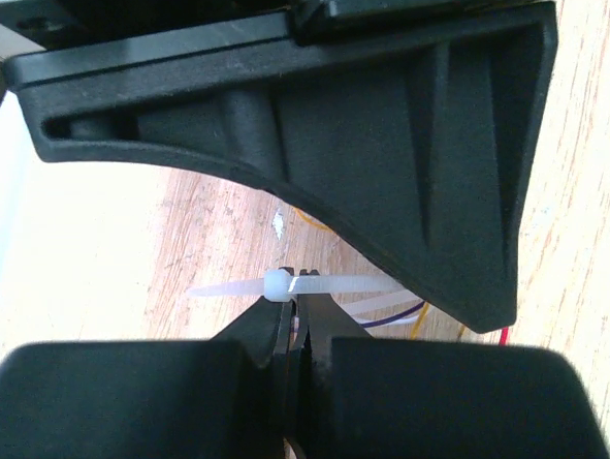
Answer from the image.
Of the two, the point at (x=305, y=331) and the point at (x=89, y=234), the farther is the point at (x=89, y=234).
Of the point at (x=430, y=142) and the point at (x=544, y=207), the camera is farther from the point at (x=544, y=207).
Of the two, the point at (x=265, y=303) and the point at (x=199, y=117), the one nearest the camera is the point at (x=199, y=117).
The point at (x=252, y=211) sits 250 millimeters from the camera.
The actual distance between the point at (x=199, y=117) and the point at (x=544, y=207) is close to 137 millimeters.
